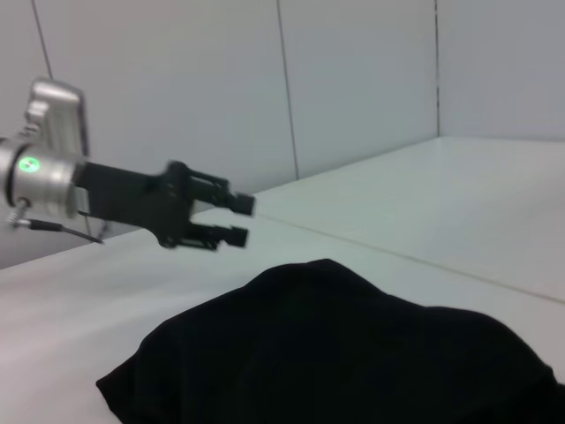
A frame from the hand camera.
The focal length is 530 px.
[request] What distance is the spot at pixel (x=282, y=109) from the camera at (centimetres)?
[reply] Somewhere near 101.9 cm.
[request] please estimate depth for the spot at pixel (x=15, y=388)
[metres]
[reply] Roughly 0.454 m.
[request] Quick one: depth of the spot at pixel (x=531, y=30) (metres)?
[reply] Roughly 1.036 m.
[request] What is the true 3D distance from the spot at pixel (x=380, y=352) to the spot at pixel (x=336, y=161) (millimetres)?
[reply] That's roughly 776 mm.
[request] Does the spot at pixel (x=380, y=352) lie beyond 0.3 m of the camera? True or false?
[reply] True.
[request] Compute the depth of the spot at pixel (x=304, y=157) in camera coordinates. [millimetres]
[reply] About 1072 mm.
